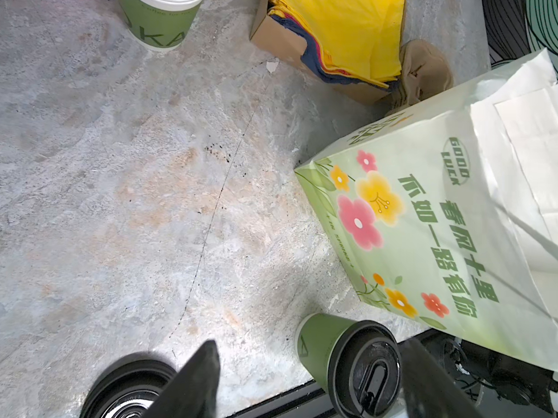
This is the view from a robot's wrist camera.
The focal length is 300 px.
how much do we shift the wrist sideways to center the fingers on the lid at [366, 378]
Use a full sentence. The left/right displacement of the lid at [366, 378] relative to the tool tip is 2.1 in right.
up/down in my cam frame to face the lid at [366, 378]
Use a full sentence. In the gripper's camera frame, the direction toward the lid at [366, 378] is down.
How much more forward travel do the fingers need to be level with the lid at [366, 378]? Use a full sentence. The fingertips would draw even with the lid at [366, 378] after a forward move of 4.6 in.
